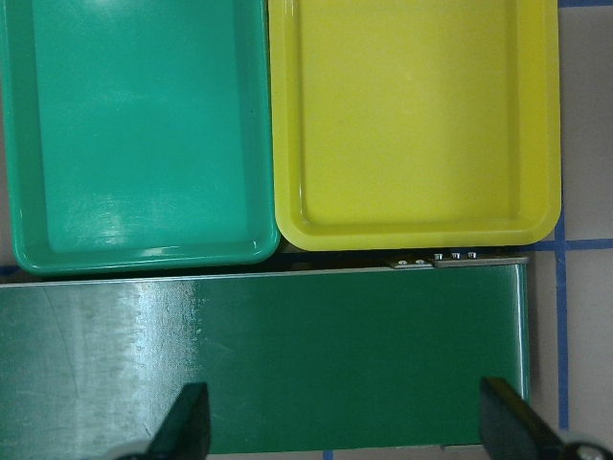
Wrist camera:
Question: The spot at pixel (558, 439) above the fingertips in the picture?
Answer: No.

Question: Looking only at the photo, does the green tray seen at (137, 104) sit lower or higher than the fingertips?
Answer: Higher.

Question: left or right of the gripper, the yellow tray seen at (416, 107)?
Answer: Right.

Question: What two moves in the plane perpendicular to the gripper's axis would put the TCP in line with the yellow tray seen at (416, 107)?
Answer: 9.2 centimeters to the right, 14.6 centimeters up.

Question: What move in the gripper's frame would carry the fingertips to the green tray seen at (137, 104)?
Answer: 18.0 centimeters to the left, 14.9 centimeters up, 29.3 centimeters forward.

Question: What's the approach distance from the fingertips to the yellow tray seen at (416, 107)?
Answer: About 29.3 centimeters.

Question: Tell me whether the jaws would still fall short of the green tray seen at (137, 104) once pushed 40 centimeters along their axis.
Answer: No.

